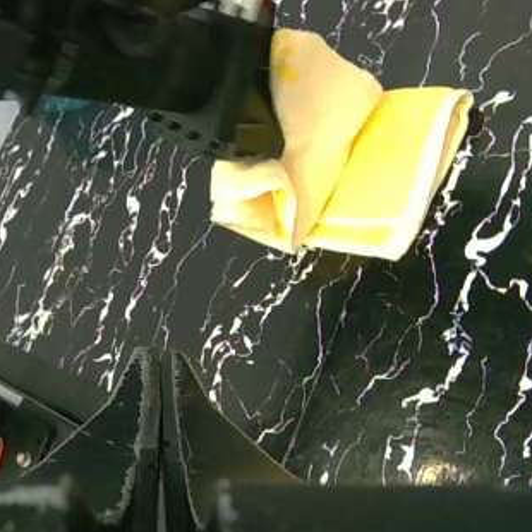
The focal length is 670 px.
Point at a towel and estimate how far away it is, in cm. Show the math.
Pixel: (354, 182)
Edge pixels: (301, 248), (368, 73)
Apparent size = √((368 - 301)² + (248 - 73)²) = 187 px
Real size ≈ 13.7 cm
Depth = focal length · real size / apparent size = 670 · 13.7 / 187 = 49.1 cm
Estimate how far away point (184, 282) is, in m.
0.582
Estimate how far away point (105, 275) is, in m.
0.658
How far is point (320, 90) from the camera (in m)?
0.477
